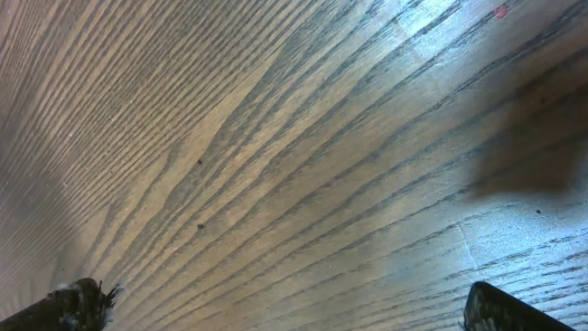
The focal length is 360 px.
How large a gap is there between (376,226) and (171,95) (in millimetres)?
105

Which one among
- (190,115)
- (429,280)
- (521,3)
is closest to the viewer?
(521,3)

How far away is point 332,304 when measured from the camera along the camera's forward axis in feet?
0.54

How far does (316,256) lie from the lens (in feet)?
0.52

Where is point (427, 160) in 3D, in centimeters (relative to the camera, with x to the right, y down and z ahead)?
(4.5, -0.2, 12.2)

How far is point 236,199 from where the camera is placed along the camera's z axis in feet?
0.55

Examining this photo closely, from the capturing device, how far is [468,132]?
113 millimetres

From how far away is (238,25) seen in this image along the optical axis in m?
0.14

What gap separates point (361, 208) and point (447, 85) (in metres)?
0.05

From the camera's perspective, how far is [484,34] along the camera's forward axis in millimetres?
102

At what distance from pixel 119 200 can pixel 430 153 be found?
17.6cm

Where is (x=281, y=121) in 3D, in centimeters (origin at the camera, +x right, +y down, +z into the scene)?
(-0.5, -1.7, 14.2)

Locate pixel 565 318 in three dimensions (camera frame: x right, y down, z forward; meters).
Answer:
(0.090, 0.051, 0.120)

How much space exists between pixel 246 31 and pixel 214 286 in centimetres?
13.7

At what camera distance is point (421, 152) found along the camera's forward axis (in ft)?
0.40

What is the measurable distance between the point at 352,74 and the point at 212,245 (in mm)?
116

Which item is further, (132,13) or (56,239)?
(56,239)

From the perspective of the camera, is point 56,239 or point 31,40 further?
point 56,239

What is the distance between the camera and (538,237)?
0.376 ft

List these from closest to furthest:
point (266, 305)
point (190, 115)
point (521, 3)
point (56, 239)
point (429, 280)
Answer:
point (521, 3) → point (429, 280) → point (190, 115) → point (266, 305) → point (56, 239)

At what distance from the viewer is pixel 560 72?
97 millimetres

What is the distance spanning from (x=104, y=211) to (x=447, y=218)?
0.20m

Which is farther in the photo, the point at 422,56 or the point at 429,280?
the point at 429,280
